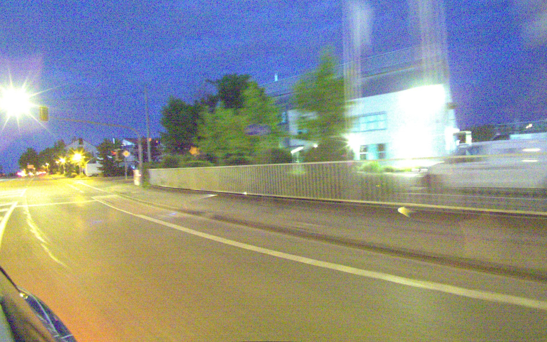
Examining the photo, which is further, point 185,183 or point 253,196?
point 185,183

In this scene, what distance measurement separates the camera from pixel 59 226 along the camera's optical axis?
8.43 meters

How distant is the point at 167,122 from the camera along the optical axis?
1051 inches

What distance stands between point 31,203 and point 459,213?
1970cm

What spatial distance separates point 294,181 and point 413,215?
5665 millimetres

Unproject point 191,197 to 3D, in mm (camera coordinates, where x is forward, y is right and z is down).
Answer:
(14718, -4000, 1403)

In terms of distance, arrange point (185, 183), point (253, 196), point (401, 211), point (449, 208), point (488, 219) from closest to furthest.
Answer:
1. point (488, 219)
2. point (449, 208)
3. point (401, 211)
4. point (253, 196)
5. point (185, 183)

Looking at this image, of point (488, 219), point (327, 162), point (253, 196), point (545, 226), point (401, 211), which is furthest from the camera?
point (253, 196)

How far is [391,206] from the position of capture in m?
8.27

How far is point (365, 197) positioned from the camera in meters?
9.71

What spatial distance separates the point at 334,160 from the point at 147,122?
29.0 m

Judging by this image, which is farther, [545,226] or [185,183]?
[185,183]

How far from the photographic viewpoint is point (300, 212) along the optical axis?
29.3 feet

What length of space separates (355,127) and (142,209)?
9.44 m

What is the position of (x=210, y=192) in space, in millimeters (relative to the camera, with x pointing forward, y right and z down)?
(14689, -3060, 1124)

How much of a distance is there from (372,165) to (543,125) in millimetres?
69344

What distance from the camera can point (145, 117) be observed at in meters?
32.7

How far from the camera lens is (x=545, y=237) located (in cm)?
508

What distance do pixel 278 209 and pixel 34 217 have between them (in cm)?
891

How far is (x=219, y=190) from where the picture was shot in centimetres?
1372

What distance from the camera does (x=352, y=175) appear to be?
30.3 ft

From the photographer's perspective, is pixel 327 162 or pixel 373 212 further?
pixel 327 162

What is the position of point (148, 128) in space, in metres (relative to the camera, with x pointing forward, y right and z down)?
(32.94, -13.96, -4.66)
